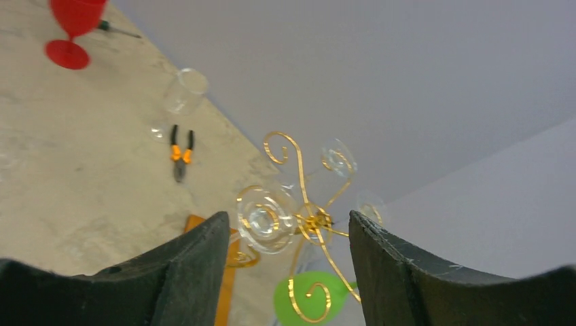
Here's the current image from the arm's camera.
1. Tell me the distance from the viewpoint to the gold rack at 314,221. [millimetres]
382 millimetres
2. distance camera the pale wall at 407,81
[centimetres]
60.5 centimetres
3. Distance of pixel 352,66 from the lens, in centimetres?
62.7 centimetres
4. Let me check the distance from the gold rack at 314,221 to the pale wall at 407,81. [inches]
15.5 inches
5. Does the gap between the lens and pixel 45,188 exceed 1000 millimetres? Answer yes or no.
no
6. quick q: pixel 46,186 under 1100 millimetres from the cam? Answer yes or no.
yes
